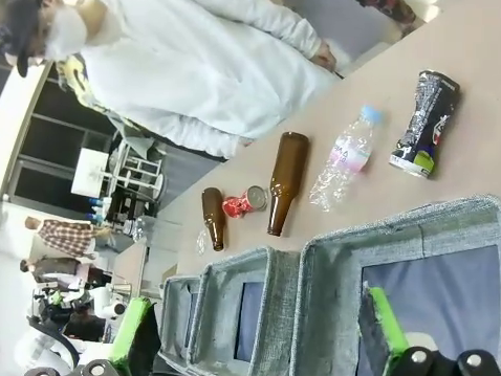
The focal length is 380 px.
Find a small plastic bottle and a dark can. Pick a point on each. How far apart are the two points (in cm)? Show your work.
Small plastic bottle: at (352, 150), depth ≈ 52.5 cm
Dark can: at (438, 92), depth ≈ 39.9 cm
Offset across the image ≈ 9.5 cm
Depth offset = 52.5 - 39.9 = 12.6 cm
Straight-line distance = √(offset across the image² + depth offset²) = √(9.5² + 12.6²) = 15.8 cm
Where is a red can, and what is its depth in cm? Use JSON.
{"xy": [254, 198], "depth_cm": 79.4}
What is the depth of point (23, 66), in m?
0.783
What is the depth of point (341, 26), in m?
2.117
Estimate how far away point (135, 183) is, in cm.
510.6
